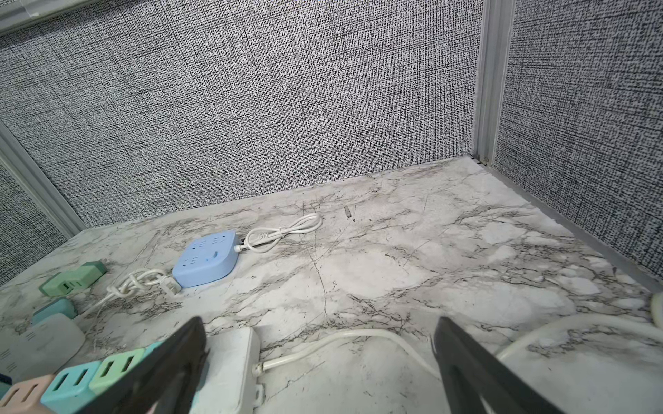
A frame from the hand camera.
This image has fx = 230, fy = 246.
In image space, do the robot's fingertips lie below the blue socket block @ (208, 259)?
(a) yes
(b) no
a
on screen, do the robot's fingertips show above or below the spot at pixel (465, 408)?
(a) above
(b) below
a
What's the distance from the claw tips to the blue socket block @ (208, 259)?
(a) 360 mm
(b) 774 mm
a
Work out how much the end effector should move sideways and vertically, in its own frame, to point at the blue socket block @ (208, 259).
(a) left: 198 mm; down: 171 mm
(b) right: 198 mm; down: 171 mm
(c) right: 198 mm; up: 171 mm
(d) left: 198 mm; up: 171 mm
a
